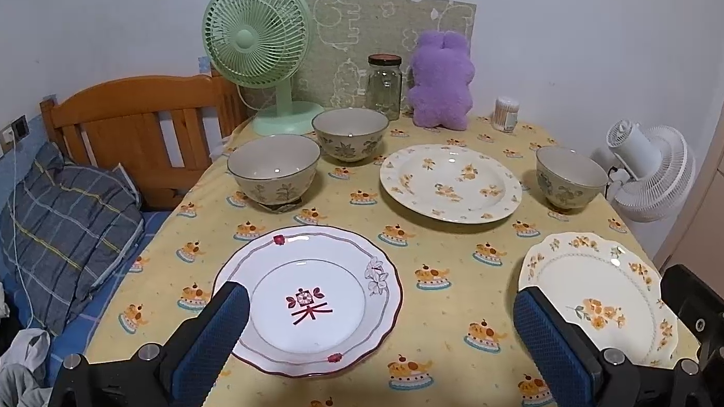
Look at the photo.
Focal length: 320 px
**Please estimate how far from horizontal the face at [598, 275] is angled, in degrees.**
16

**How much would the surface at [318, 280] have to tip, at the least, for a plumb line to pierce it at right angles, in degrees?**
4

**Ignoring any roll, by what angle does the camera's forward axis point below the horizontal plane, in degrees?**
36

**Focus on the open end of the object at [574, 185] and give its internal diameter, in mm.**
116

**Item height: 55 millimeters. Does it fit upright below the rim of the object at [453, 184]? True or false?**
False.

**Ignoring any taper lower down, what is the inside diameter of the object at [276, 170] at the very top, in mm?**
115

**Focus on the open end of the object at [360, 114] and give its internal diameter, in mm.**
112

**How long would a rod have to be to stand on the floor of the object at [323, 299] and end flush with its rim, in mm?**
27

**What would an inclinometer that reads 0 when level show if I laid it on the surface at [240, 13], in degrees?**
84

